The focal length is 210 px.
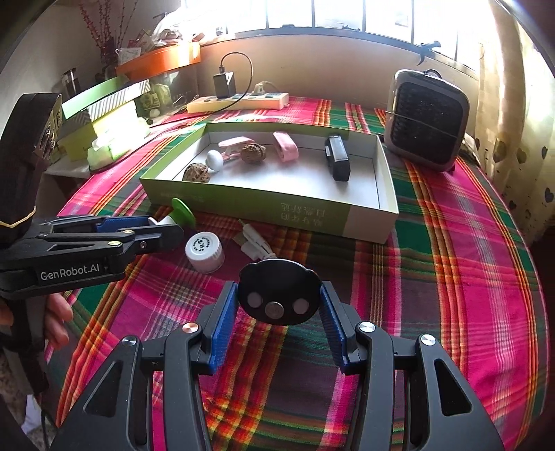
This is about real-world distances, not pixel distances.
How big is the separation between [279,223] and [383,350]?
132 millimetres

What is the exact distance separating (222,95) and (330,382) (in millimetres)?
564

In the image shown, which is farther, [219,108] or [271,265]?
[219,108]

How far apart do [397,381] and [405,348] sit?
0.061 m

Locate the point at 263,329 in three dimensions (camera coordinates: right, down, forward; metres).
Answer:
(-0.008, 0.061, 0.124)

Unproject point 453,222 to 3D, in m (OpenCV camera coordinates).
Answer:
(0.194, -0.011, 0.174)

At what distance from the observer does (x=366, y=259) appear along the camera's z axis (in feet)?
0.507

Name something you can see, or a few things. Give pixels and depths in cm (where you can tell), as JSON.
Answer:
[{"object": "white bottle cap", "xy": [205, 252], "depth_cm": 14.4}, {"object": "box", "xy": [368, 222], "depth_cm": 14.9}, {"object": "black bear-shaped disc", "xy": [278, 298], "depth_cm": 11.2}, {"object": "grey fan heater", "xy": [428, 120], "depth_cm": 19.5}, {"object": "white USB cable", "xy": [255, 243]}, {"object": "power strip", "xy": [242, 103], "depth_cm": 41.8}]

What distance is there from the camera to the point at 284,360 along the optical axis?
111mm

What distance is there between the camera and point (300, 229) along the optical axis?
0.581ft

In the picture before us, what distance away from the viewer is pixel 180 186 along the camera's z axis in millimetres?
175

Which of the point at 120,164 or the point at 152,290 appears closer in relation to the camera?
the point at 152,290

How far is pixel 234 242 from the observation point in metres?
0.172

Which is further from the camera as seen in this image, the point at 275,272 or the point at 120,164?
the point at 120,164

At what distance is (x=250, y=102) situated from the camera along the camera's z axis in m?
0.412

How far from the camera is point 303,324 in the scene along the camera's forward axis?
0.126 m

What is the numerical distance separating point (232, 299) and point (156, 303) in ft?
0.253

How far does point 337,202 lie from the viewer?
144mm
